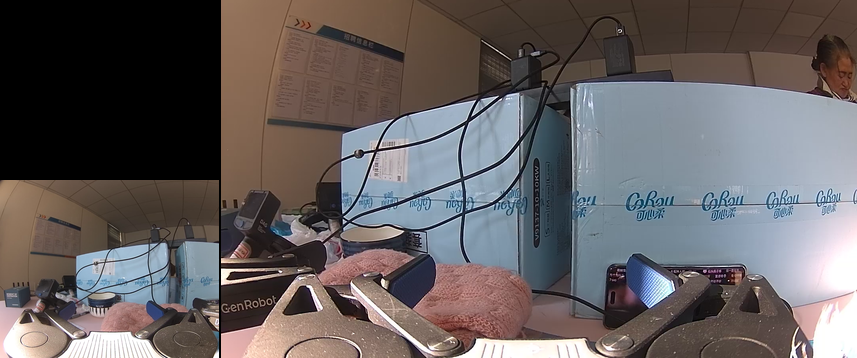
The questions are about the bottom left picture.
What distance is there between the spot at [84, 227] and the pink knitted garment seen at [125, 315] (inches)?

101.6 in

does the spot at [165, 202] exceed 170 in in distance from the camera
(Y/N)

N

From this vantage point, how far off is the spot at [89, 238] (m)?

2.587 m

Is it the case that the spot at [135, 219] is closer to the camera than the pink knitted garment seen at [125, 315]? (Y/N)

N

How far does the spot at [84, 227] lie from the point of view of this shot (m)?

2.450 m

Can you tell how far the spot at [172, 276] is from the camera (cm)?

46.2 cm

